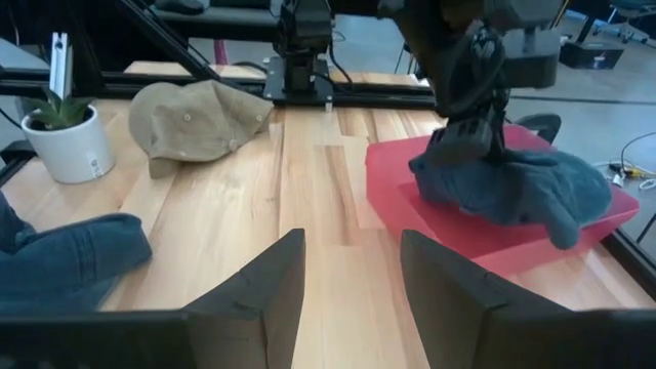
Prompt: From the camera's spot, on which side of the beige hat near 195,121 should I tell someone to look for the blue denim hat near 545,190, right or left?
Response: right

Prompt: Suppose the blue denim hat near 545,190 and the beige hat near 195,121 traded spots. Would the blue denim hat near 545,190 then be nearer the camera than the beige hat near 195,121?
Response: no

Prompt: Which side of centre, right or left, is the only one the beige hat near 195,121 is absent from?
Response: right

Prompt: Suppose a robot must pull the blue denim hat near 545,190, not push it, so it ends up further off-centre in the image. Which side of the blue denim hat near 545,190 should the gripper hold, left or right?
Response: right

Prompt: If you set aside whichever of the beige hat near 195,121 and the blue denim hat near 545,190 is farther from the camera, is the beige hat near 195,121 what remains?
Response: no

